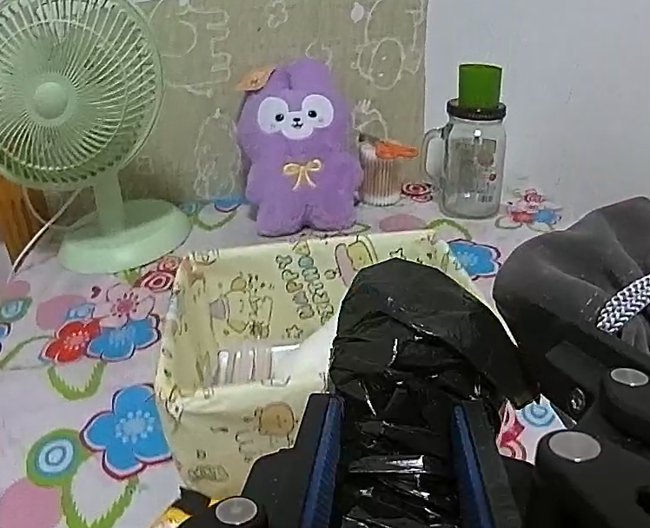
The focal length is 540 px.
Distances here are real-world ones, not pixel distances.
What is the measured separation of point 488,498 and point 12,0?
1.735 ft

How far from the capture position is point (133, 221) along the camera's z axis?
0.633 metres

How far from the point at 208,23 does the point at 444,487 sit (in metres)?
0.664

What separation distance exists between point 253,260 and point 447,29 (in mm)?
472

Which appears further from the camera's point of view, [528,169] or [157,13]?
[528,169]

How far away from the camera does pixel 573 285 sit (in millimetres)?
118

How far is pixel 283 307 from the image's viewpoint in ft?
1.334

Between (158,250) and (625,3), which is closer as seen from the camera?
(158,250)

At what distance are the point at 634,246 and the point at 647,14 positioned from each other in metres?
0.794

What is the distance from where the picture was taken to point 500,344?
119mm

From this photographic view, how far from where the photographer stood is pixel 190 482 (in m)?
0.288

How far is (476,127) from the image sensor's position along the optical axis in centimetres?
58.9

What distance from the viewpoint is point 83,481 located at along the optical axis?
1.055 feet

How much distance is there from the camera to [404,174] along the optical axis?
0.744 meters

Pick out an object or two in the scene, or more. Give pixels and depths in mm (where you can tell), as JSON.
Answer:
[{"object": "yellow fabric box", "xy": [229, 379]}, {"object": "counter", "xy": [56, 449], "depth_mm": 346}]

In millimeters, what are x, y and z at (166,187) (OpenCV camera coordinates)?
(-226, -108, 730)

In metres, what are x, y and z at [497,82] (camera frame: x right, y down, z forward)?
(0.195, -0.212, 0.571)

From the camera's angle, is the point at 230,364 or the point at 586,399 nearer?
the point at 586,399
